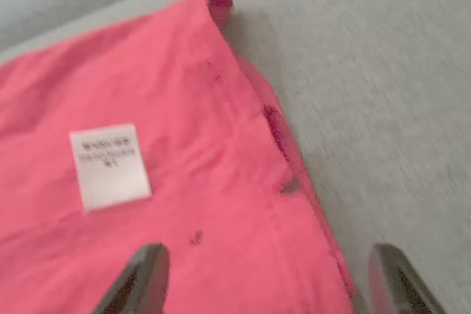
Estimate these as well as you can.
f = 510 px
### How wide should I open the fingers to get around the white label at [107, 151] in mm?
26

